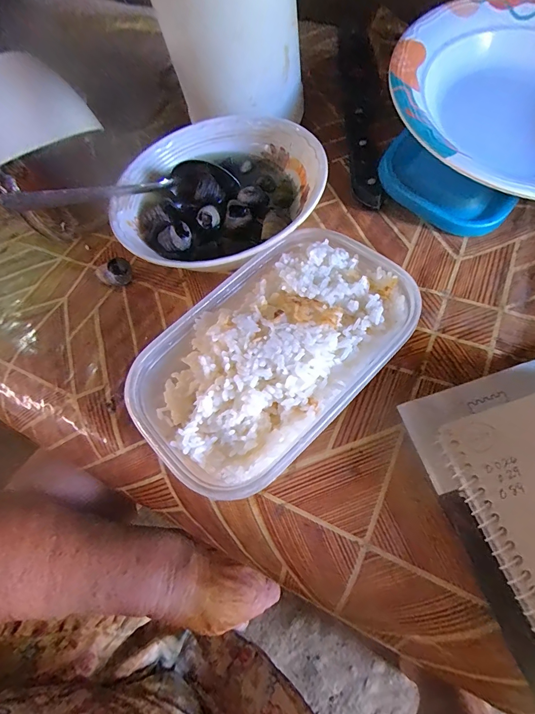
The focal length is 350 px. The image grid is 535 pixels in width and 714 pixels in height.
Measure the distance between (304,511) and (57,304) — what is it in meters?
0.265

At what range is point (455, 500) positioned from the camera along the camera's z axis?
0.188 metres

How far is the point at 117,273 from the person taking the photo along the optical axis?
0.952 feet

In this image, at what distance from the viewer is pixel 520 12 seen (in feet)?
0.980

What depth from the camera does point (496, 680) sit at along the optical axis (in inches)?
6.62

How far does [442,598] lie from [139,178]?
0.353m

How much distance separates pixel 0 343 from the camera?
294 millimetres

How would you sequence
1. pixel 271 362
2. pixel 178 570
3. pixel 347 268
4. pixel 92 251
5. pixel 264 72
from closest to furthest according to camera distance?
pixel 271 362
pixel 347 268
pixel 178 570
pixel 264 72
pixel 92 251

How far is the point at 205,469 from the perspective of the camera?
7.57 inches

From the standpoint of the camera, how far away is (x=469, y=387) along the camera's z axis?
0.212m

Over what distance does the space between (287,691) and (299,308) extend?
447 mm

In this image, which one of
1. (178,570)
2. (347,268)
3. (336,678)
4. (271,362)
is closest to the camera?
(271,362)

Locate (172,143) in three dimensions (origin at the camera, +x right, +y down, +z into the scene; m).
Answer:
(-0.082, -0.185, 0.304)

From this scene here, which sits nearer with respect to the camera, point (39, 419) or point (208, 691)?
point (39, 419)

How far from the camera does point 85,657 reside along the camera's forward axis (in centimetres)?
30.4

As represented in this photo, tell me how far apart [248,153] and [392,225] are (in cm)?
14.1

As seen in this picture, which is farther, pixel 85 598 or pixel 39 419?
pixel 39 419

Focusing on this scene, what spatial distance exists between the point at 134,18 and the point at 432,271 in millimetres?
565

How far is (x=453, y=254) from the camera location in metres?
0.269

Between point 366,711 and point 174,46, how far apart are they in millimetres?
876

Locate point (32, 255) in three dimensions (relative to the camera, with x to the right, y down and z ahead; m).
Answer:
(-0.223, -0.096, 0.333)

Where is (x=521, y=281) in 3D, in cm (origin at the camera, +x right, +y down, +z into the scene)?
(18.1, -5.4, 24.9)

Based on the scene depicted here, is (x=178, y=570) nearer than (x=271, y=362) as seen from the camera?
No
